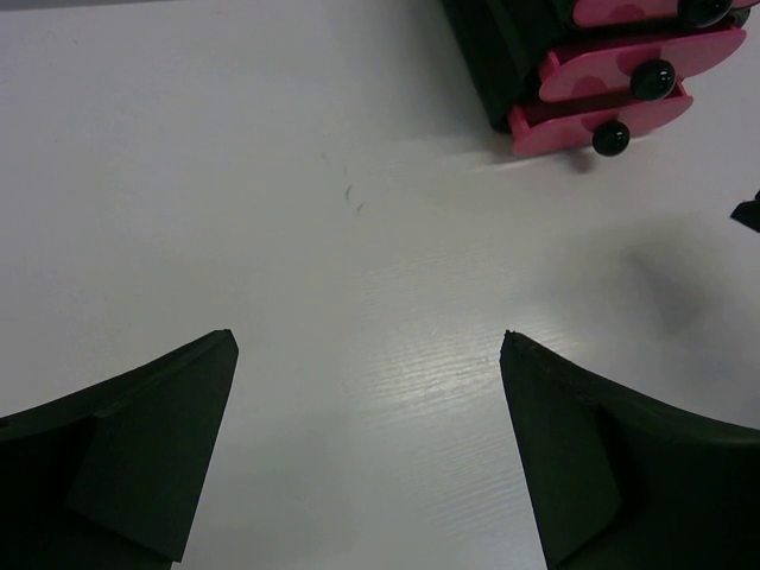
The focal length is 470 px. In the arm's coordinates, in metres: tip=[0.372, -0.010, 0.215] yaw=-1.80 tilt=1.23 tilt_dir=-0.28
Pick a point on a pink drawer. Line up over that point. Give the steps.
Pink drawer: pixel (587, 68)
Spot straight below the gripper: (340, 409)
Error right in the image ≈ 0.168 m
Error up in the image ≈ 0.226 m
Image right, in the arm's axes = (cos(yaw), sin(yaw)) = (cos(-1.80), sin(-1.80)) = (-0.227, -0.974)
Image up, in the arm's axes = (-sin(yaw), cos(yaw)) = (0.974, -0.227)
Move = error right × image right + error up × image up = 0.168 × (-0.227, -0.974) + 0.226 × (0.974, -0.227) = (0.182, -0.215) m
New position = tip + move = (0.372, -0.010) + (0.182, -0.215) = (0.554, -0.225) m
Length of the move = √(0.182² + (-0.215)²) = 0.282 m
Lined up already (within 0.02 m)? 0.282 ≥ 0.02, so no
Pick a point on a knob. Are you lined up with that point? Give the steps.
Knob: pixel (613, 135)
Spot straight below the gripper: (340, 409)
Error right in the image ≈ 0.225 m
Error up in the image ≈ 0.221 m
Image right, in the arm's axes = (cos(yaw), sin(yaw)) = (cos(-1.80), sin(-1.80)) = (-0.227, -0.974)
Image up, in the arm's axes = (-sin(yaw), cos(yaw)) = (0.974, -0.227)
Move = error right × image right + error up × image up = 0.225 × (-0.227, -0.974) + 0.221 × (0.974, -0.227) = (0.164, -0.269) m
New position = tip + move = (0.372, -0.010) + (0.164, -0.269) = (0.536, -0.279) m
Length of the move = √(0.164² + (-0.269)²) = 0.315 m
Lined up (within 0.02 m)? 0.315 ≥ 0.02, so no
